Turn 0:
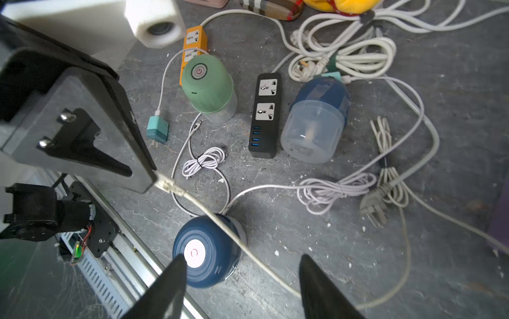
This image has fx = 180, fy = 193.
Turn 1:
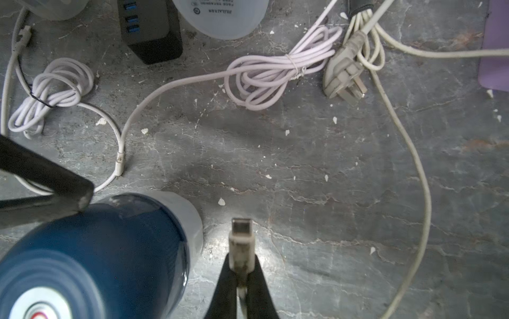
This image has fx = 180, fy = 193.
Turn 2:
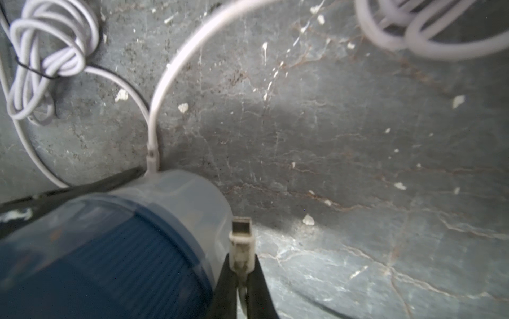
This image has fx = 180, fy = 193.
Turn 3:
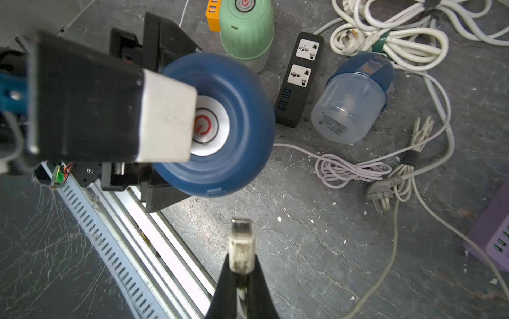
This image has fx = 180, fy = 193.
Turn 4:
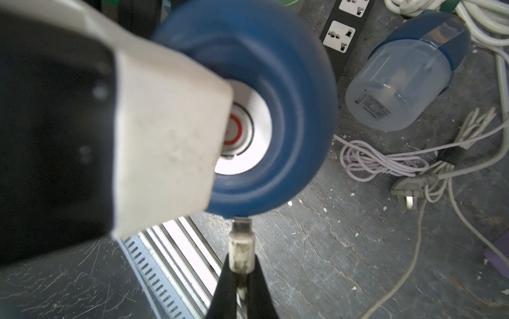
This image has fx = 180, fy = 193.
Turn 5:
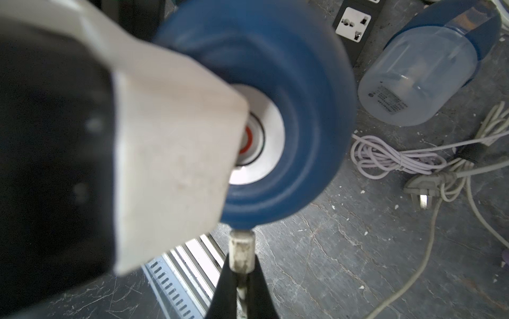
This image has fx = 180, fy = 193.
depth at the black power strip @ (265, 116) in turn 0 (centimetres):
34
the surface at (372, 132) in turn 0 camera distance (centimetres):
31
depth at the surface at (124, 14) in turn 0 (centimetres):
10
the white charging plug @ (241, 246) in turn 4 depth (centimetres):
7
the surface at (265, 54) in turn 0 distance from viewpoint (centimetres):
41
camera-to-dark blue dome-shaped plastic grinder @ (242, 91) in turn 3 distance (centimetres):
10
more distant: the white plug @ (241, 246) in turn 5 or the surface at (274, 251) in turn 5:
surface at (274, 251) in turn 5
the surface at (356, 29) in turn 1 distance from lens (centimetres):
18
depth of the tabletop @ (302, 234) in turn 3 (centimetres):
31
